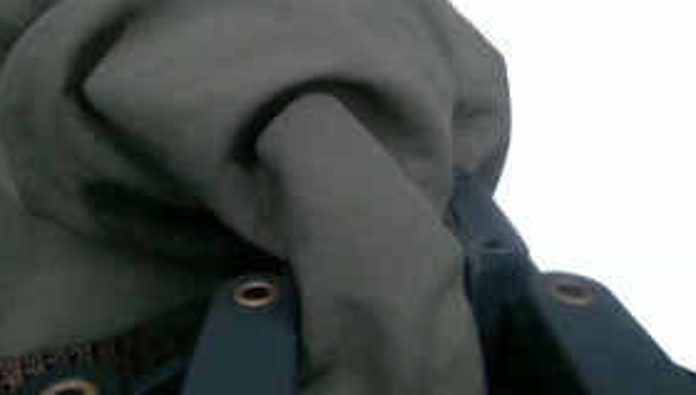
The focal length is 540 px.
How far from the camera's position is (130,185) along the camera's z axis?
0.285ft

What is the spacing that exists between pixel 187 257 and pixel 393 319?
0.149 feet

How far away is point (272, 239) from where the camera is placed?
82 millimetres

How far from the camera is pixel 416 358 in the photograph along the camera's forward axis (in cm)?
7.1

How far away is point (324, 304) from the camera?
0.237 feet

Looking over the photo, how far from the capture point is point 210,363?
2.45 inches

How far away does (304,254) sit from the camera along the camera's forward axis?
74 millimetres

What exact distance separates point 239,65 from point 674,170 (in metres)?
0.330

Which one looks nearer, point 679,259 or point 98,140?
point 98,140

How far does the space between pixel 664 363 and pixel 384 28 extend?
2.42 inches

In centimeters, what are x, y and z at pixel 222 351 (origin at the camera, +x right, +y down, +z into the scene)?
(-1.5, 1.8, 6.4)

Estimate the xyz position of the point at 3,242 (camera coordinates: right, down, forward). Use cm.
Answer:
(-7.4, 1.0, 11.1)

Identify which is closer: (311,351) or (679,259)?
(311,351)

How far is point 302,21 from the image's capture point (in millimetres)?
84

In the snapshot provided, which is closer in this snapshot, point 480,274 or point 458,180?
point 480,274

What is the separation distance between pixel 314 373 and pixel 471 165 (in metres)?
0.066

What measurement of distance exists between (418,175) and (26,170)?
68 mm

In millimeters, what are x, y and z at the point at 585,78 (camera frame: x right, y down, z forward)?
(154, -78, 354)

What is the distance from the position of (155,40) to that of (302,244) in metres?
0.040

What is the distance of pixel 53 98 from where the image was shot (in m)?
0.082

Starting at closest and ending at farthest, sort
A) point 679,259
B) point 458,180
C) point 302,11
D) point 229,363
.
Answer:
point 229,363
point 302,11
point 458,180
point 679,259

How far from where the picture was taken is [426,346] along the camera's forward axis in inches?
2.84

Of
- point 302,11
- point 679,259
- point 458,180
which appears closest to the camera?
point 302,11
